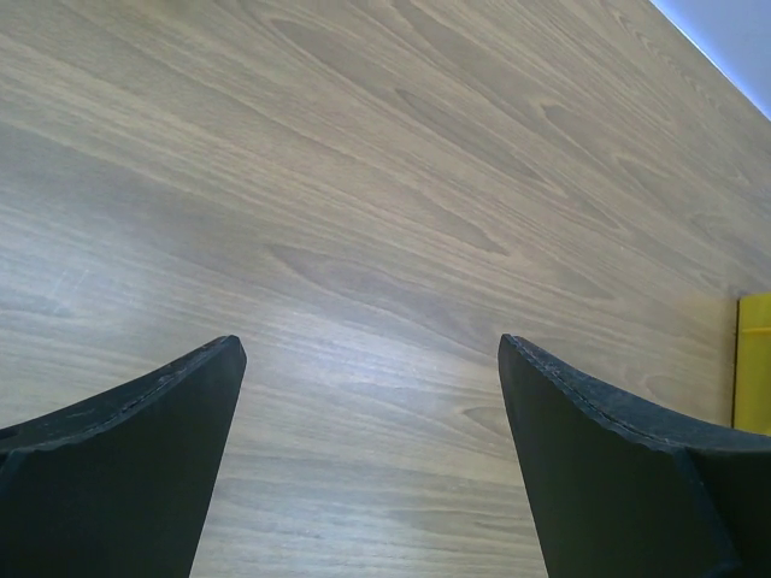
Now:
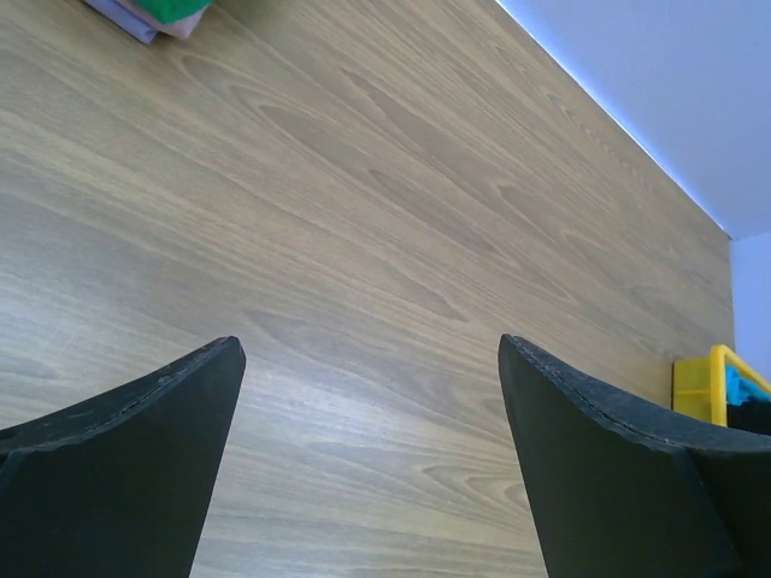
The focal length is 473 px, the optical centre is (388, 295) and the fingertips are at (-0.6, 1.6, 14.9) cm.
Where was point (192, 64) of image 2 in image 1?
out of view
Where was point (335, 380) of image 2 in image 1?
[366, 317]
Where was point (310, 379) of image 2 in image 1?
[338, 317]
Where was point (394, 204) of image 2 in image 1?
[424, 127]
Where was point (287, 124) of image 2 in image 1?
[302, 40]
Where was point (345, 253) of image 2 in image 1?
[372, 182]
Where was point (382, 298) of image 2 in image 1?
[414, 229]
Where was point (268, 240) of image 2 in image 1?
[287, 168]
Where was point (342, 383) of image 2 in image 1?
[374, 321]
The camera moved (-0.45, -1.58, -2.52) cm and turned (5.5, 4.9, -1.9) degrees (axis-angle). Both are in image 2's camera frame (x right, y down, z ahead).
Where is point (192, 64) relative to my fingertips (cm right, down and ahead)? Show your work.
In image 1: out of view, so can't triangulate
Depth ~ 31.2 cm
Right of the camera ~ -13.1 cm
Down from the camera ~ -15.5 cm
From the fingertips = (right, down, depth) - fingertips = (-13.1, -15.5, 31.2) - (-0.6, 1.6, 14.9) = (-12.5, -17.1, 16.3) cm
Between the fingers? no
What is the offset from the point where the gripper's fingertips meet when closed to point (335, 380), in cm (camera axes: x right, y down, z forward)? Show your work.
In image 1: (366, 317)
Lens distortion: small
Without the rotation = (366, 317) rotated by (-5.5, -4.9, 1.9) degrees = (323, 362)
Disparity in y = 362 - 380 = -18 px
Pixels from centre = 362 - 295 = 67 px
Depth = (focal length * move down - pixels from centre * move ahead) / disparity = (473 * (-1.58) - 67 * (-2.52)) / (-18) = (-747.34 - (-168.84)) / (-18) = -578.5 / (-18) = 32.1 cm
Right of the camera = (x - centre x) * depth / focal length = (335 - 388) * 32.1 / 473 = -3.6 cm
Down from the camera = (y - centre y) * depth / focal length = (380 - 295) * 32.1 / 473 = 5.8 cm
From the fingertips = (right, down, depth) - fingertips = (-3.6, 5.8, 32.1) - (-0.6, 1.6, 14.9) = (-3.0, 4.2, 17.2) cm
Between the fingers? no
